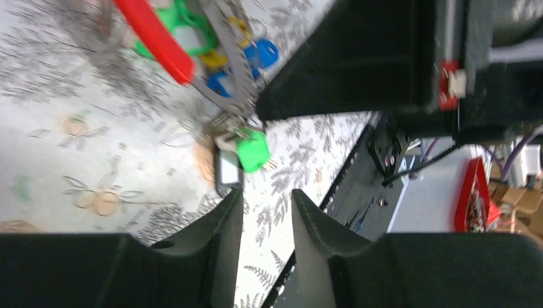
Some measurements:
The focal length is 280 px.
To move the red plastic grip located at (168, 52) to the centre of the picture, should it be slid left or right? right
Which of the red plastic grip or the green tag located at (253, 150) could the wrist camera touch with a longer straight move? the green tag
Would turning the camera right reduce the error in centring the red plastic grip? no
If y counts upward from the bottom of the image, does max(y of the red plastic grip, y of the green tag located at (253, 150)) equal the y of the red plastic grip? yes
